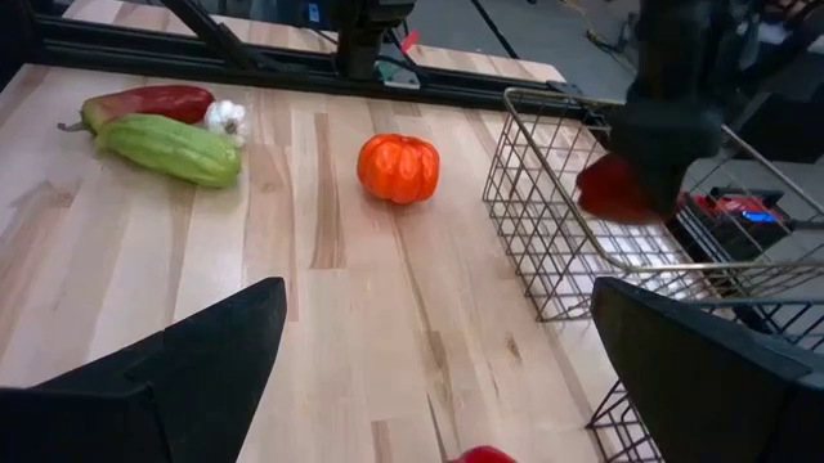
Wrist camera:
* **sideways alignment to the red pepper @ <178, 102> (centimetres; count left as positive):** 24.5
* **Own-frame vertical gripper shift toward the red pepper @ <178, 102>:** up
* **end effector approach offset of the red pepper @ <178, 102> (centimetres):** 34.2
